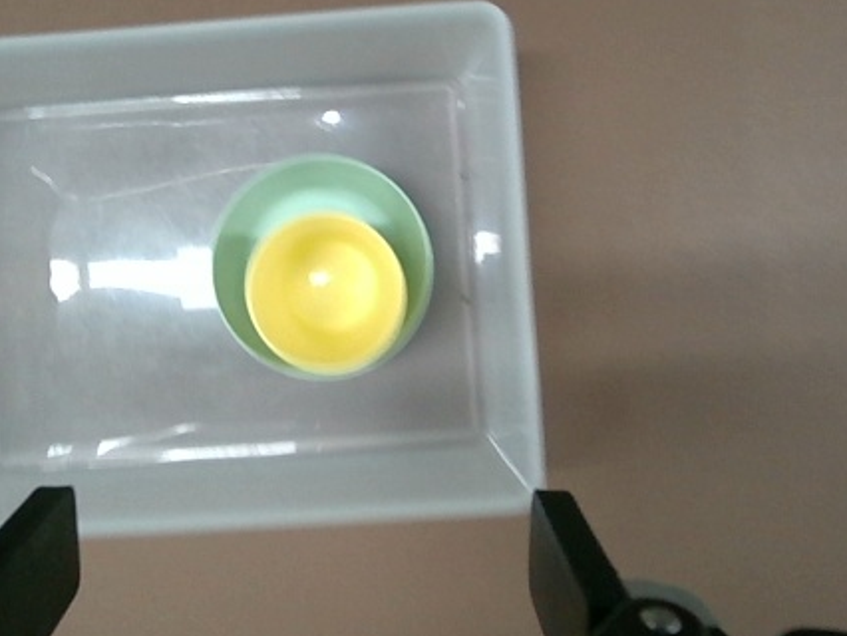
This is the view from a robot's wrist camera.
the green bowl at (295,187) offset left or right of the jaws (centimetres; use signs: + is right) = -2
the green bowl at (295,187) z distance from camera (centimetres) = 43
the yellow cup at (327,287) ahead of fingertips along the approach axis (centimetres) = 22
the yellow cup at (327,287) vertical displacement from gripper boresight, wrist camera (centimetres; count up as positive) = +2
